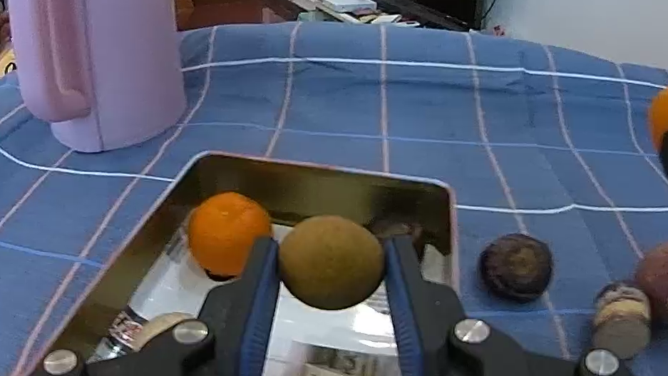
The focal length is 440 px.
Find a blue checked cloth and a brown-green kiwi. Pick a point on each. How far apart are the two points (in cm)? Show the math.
Blue checked cloth: at (343, 108), depth ≈ 39.7 cm
Brown-green kiwi: at (331, 262), depth ≈ 10.7 cm
Gap across the image ≈ 6.0 cm
Depth gap = 39.7 - 10.7 = 29.0 cm
Straight-line distance = √(gap across the image² + depth gap²) = √(6.0² + 29.0²) = 29.6 cm
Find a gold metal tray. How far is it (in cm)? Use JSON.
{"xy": [271, 176], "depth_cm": 25.2}
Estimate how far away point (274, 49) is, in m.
0.429
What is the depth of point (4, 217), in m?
0.245
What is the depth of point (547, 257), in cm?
21.3
